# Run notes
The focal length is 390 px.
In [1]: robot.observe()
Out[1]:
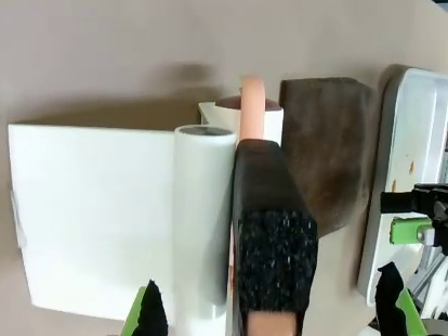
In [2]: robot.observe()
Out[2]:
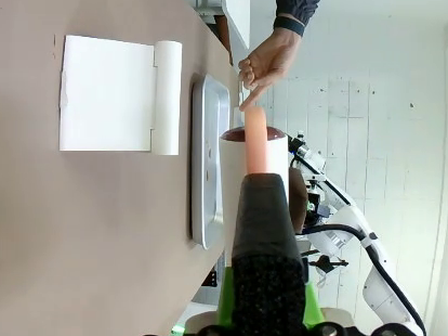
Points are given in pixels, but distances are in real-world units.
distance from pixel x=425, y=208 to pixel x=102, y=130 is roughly 390.2 centimeters
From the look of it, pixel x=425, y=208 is 357.8 centimeters from the camera.
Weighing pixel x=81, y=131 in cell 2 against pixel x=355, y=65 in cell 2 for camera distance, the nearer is pixel x=81, y=131 in cell 2.
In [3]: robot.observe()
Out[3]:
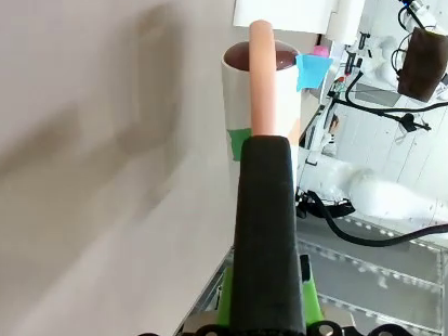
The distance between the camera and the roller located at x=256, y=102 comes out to 17.3 centimeters.
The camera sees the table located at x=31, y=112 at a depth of 13.9 centimeters.
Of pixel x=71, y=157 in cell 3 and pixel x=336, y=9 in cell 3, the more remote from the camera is pixel x=336, y=9 in cell 3.
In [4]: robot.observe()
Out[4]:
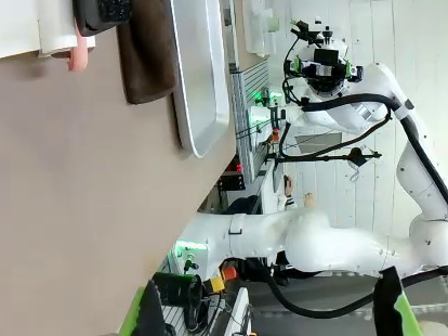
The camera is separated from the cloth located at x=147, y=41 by 49.9 centimeters.
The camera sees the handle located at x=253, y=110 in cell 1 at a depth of 20.2 centimeters.
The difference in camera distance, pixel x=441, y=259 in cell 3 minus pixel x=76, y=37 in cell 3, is 384.7 centimeters.
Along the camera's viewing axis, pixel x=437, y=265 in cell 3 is 391.2 centimeters out.
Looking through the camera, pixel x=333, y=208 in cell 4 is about 386.0 centimeters away.
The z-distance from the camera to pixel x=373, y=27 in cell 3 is 327.7 centimeters.
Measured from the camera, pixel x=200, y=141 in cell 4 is 76.2 centimeters away.
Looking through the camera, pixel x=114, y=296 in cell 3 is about 25.8 centimeters away.
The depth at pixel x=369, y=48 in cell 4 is 332.5 centimeters.
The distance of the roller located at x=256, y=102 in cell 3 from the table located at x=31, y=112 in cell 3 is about 9.6 centimeters.
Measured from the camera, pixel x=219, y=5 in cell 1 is 25.1 centimeters away.
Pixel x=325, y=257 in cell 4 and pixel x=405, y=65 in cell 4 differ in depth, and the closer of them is pixel x=325, y=257 in cell 4.
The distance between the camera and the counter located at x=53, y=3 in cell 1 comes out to 17.4 centimeters.
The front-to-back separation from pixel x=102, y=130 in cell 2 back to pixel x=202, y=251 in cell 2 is 56.3 centimeters.
